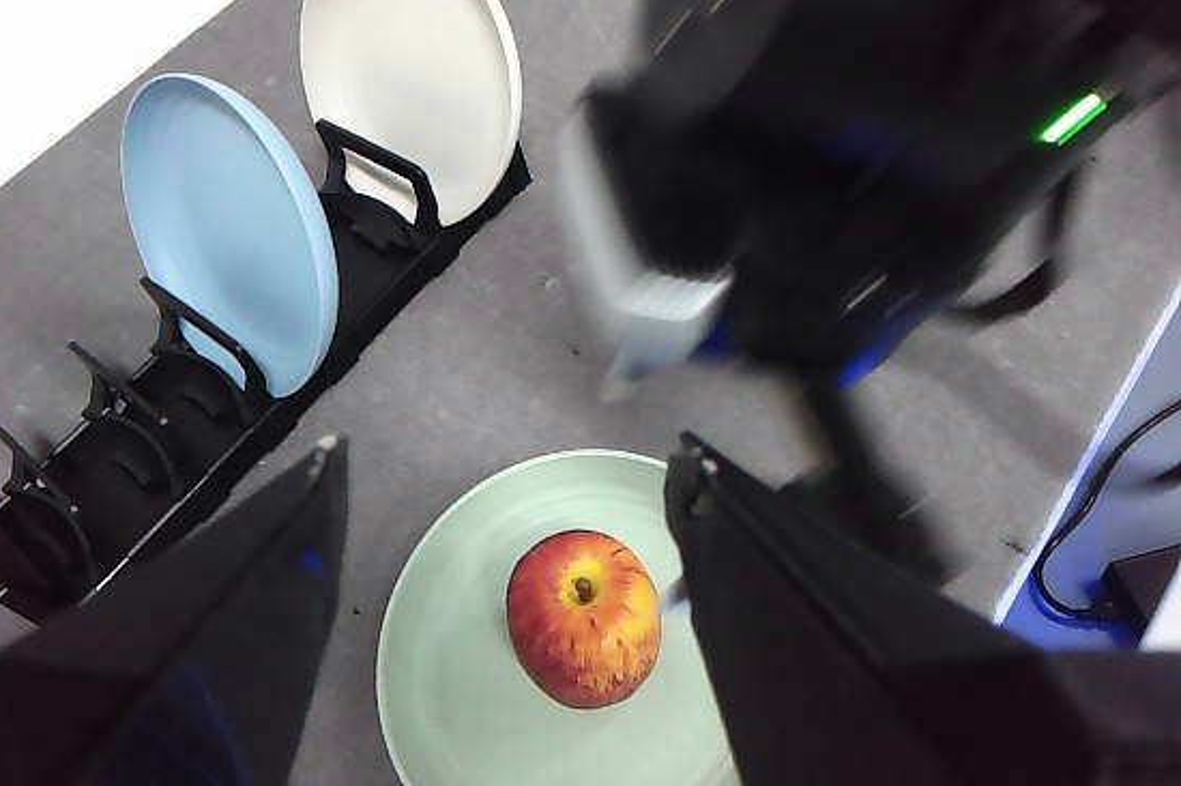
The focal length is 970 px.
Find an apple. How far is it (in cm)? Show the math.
Pixel: (582, 593)
Endpoints: (507, 619), (660, 619)
Size in the image = 660 − 507 = 153 px
True size ≈ 6.8 cm
Depth = focal length × true size / size in the image = 970 × 6.8 / 153 = 43.1 cm
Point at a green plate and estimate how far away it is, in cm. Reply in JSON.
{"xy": [467, 720], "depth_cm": 47.3}
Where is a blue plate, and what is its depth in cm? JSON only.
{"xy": [228, 222], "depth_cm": 61.2}
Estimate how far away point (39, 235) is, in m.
0.788
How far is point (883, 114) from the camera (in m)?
0.196
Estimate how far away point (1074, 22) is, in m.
0.190
